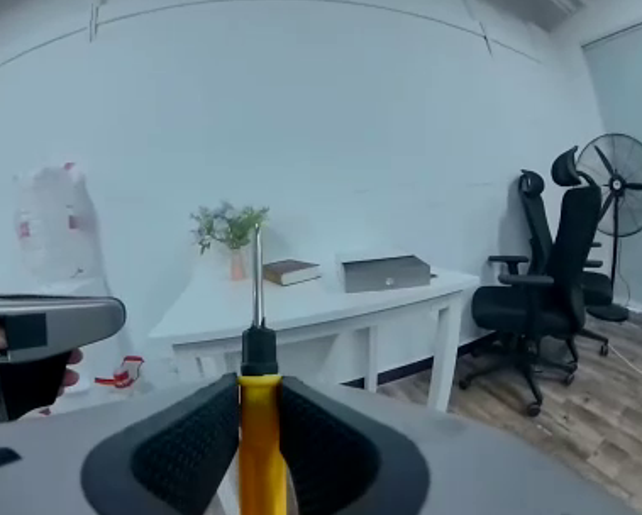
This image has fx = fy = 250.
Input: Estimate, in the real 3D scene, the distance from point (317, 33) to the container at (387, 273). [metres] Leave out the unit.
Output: 1.258
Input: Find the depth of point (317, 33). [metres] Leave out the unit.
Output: 1.082
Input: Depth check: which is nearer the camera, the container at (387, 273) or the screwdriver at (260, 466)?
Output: screwdriver
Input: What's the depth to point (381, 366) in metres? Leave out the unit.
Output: 1.406
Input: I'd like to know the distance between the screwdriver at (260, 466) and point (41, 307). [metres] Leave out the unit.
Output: 0.143
